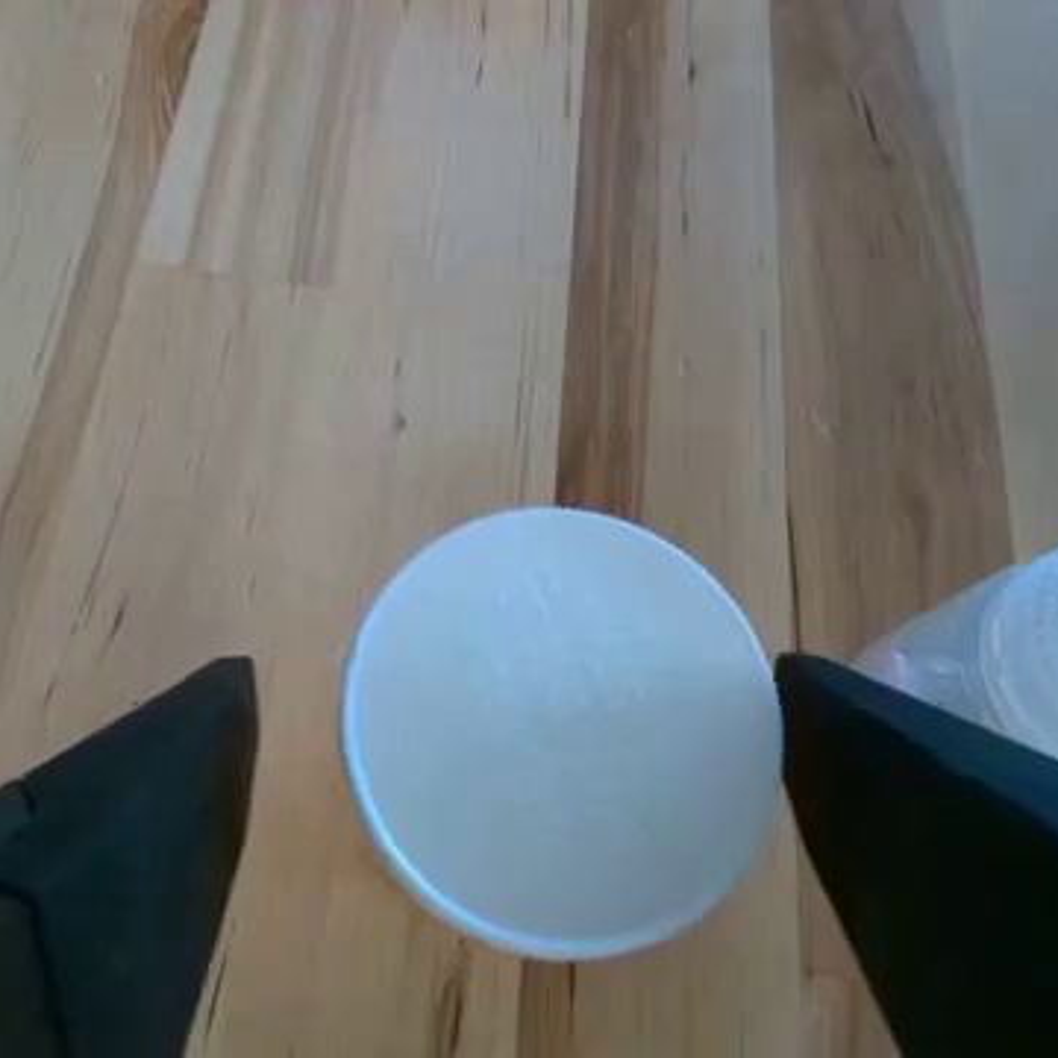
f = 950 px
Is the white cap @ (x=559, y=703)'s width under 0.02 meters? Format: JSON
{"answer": false}

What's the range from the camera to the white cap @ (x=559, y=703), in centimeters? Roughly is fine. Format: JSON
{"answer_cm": 10}

